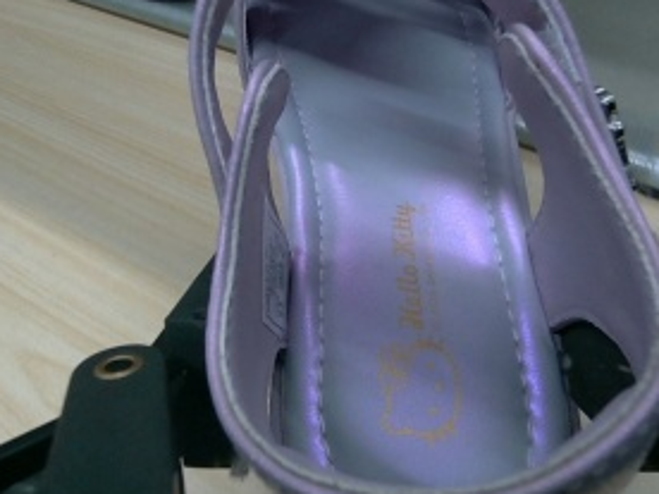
> I need the actual distance from the sandal seen at <423, 249> to point <387, 127>, not the on-screen one. Use cm. A rough figure will do. Answer in a sentence.
My estimate is 3 centimeters.
> I'd like to know the distance between point <8, 433> and point <139, 292>. Use cm. A rough figure will do. Tell me briefly.
Best guess: 5 centimeters.
> Give me the range from the camera to the sandal seen at <423, 249>. Use cm. A rough figure will do. Answer in a sentence.
The depth is 9 centimeters.
